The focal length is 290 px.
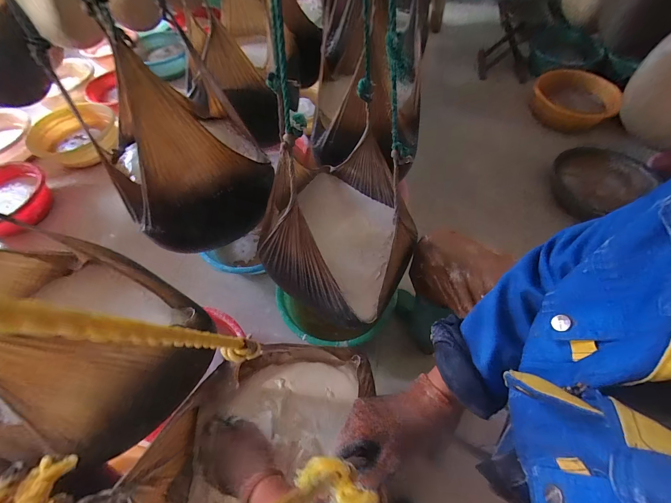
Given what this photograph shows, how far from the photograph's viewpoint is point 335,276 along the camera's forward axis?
63.2cm

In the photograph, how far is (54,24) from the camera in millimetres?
1273

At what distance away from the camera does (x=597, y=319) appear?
0.23 m

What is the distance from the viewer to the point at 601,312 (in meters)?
0.23

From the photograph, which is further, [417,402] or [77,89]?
[77,89]

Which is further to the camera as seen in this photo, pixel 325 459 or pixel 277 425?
pixel 277 425

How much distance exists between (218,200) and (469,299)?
57.9 centimetres

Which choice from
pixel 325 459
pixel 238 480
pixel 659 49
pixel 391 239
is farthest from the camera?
pixel 659 49

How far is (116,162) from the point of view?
0.74 m

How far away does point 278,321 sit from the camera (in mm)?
1040

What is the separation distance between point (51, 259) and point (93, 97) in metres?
1.54

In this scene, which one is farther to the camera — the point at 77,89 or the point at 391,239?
the point at 77,89

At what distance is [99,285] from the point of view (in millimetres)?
577

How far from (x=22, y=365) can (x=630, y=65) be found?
2815 millimetres

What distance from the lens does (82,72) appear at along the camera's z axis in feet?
5.57

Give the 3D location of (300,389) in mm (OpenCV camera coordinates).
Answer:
(-60, 236, 498)

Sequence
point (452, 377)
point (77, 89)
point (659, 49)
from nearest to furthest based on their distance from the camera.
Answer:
1. point (452, 377)
2. point (659, 49)
3. point (77, 89)

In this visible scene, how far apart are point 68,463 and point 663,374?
38.3cm

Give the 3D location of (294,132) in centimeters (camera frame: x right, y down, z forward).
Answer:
(-5.0, -14.5, 35.6)

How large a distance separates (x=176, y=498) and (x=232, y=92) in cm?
97.8

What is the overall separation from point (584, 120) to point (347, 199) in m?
1.94

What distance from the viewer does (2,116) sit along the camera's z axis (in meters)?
1.51

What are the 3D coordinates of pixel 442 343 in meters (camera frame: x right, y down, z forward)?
(0.125, 0.107, 0.339)
